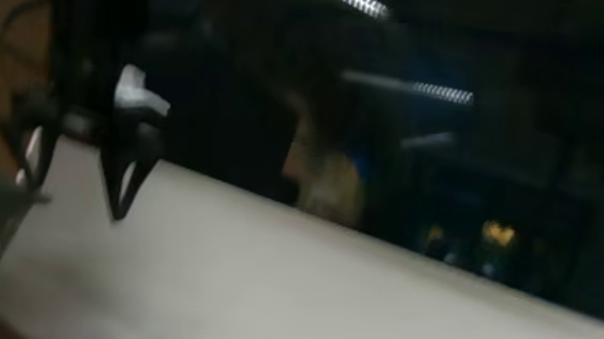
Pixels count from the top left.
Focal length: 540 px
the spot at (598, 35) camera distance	72 centimetres.
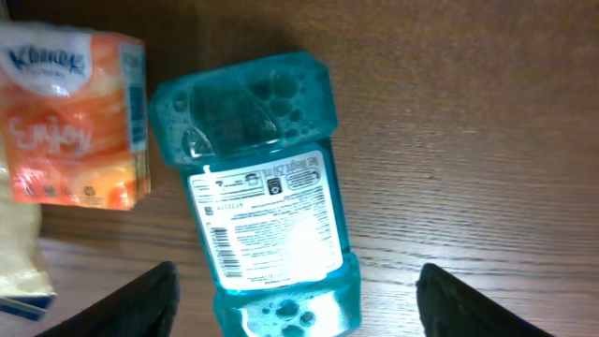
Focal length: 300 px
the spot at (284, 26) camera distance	15 centimetres.
